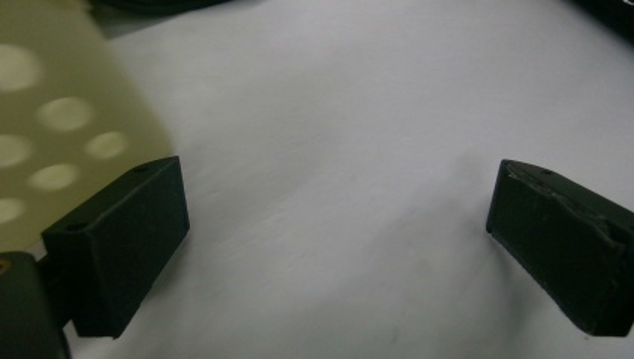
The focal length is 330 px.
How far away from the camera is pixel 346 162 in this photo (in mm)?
111

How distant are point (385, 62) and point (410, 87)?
0.051 feet

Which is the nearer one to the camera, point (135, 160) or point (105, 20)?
point (135, 160)

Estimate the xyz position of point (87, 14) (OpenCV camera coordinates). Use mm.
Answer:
(-101, -73, 141)

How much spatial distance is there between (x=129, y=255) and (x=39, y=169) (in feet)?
0.132

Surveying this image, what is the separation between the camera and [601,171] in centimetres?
10.9

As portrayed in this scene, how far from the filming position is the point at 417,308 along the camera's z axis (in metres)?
0.091

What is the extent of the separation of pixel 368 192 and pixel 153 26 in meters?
0.116

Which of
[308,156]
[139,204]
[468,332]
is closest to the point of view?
[139,204]

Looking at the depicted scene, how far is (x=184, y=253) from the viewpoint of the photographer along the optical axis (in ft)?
0.323

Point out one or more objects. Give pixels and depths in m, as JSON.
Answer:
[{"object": "yellow-green perforated basket", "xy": [53, 127], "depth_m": 0.074}]

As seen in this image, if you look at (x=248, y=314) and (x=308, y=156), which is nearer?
(x=248, y=314)

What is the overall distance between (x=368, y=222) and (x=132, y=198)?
0.215ft

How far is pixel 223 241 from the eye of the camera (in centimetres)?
10.0

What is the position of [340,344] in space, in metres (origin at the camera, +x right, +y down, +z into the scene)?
(0.006, 0.045, 0.088)

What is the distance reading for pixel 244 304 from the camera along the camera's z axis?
3.64 inches

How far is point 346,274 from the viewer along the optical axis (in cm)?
9.5

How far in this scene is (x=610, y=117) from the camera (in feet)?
0.389
